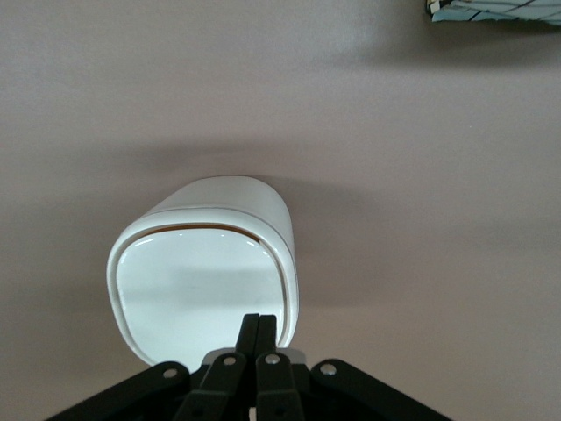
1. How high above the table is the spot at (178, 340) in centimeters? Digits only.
12.3
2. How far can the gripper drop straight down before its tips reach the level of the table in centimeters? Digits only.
18.8
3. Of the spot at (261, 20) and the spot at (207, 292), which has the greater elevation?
spot at (207, 292)
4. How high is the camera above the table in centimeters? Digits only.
31.6
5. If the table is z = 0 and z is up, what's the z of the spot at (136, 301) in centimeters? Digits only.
12.3
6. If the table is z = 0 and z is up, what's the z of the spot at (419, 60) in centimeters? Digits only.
0.0
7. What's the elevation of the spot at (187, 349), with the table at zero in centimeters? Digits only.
12.3
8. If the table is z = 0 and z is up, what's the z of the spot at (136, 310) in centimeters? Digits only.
12.3
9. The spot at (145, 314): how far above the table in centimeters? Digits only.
12.3
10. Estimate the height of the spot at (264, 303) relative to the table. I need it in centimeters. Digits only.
12.6
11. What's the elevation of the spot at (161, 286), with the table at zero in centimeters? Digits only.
12.5
